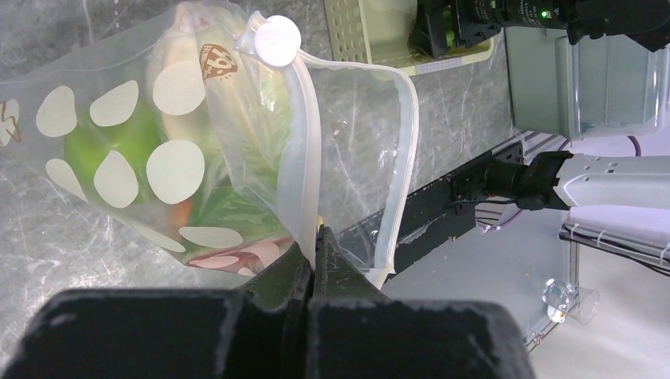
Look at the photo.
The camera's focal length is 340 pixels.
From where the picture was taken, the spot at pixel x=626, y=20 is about 9.6 in away.
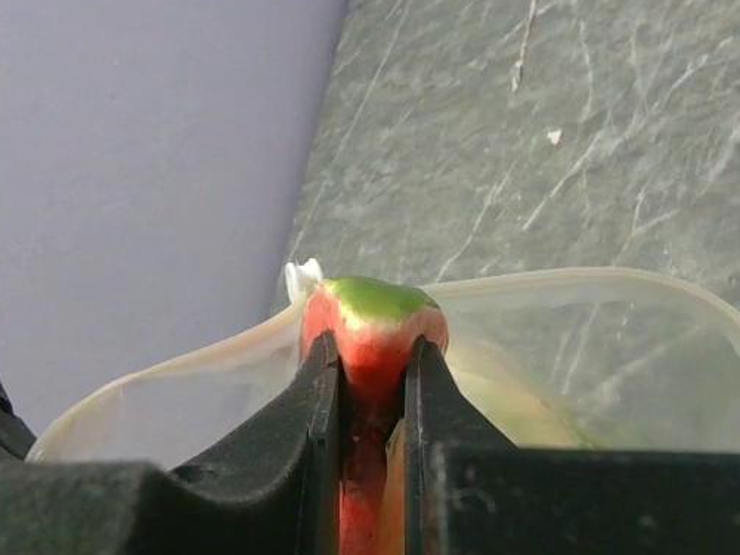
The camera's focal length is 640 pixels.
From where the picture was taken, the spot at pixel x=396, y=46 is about 24.8 in away.
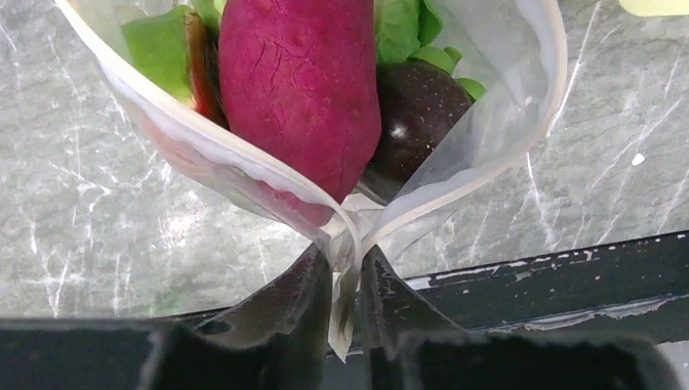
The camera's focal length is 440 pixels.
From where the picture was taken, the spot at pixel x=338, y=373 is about 15.7 in away.
